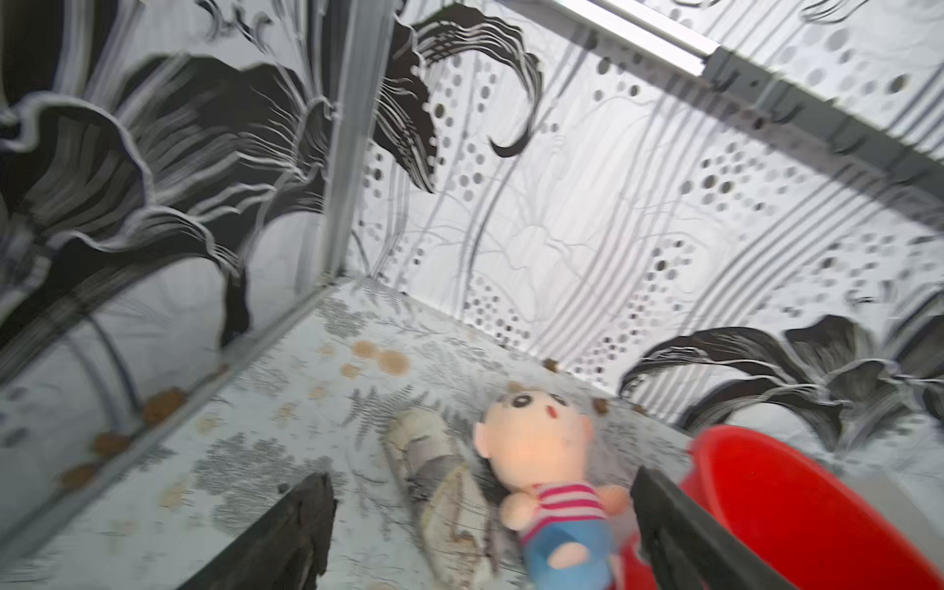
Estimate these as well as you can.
To center the gripper on the bucket located at (797, 500), go left or right?
A. right B. left

A. right

Vertical offset of the bucket located at (797, 500) w.r.t. gripper axis, end-effector frame.
A. up by 22 centimeters B. down by 22 centimeters

B. down by 22 centimeters

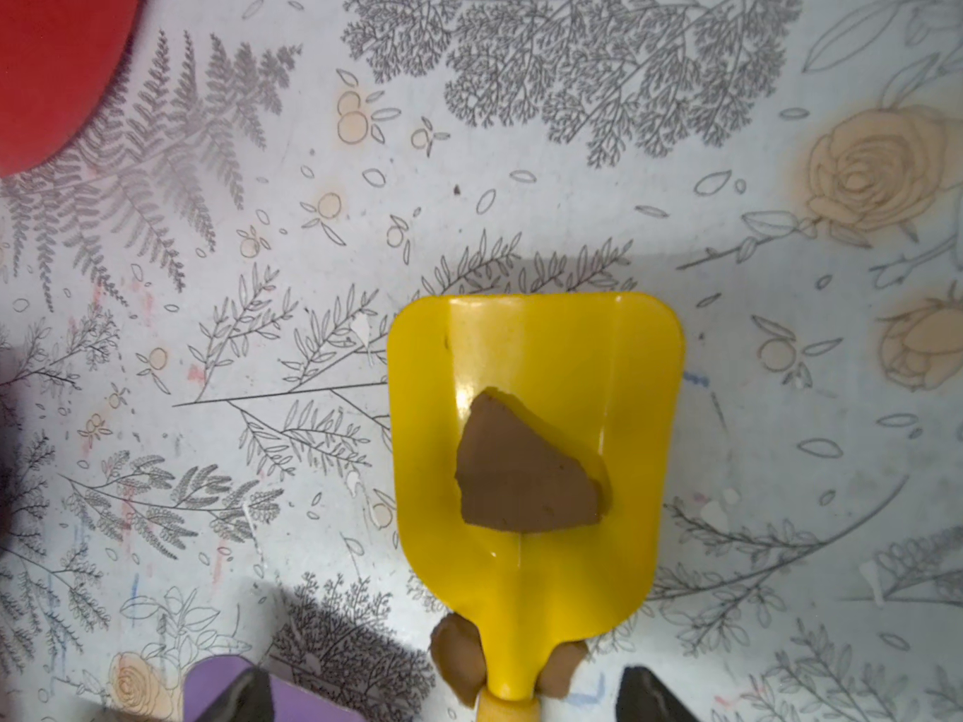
To center the gripper on the yellow trowel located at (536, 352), go left or right?
A. right B. left

A. right

Vertical offset of the yellow trowel w.r.t. gripper axis, end-effector frame.
A. down by 5 centimeters B. up by 5 centimeters

B. up by 5 centimeters

